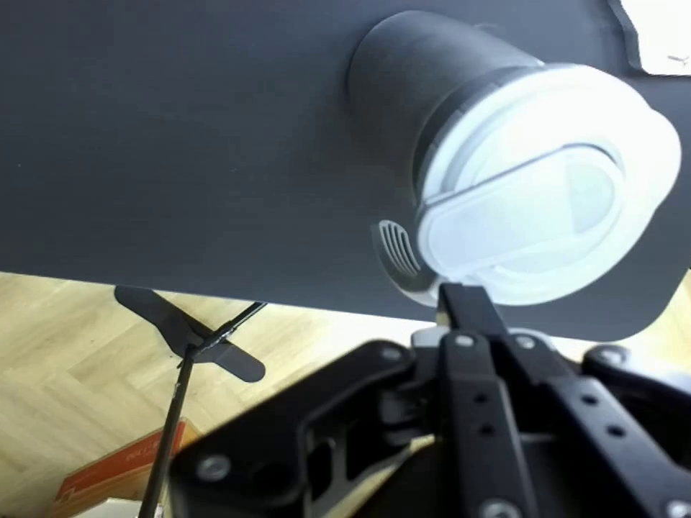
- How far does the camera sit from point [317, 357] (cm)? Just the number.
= 144.6
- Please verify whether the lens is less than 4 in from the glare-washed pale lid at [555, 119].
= Nope.
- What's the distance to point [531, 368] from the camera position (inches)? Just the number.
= 4.5
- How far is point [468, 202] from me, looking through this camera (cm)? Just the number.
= 17.0
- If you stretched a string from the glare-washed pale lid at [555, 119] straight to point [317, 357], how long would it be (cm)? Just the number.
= 133.1
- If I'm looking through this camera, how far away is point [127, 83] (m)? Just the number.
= 0.368
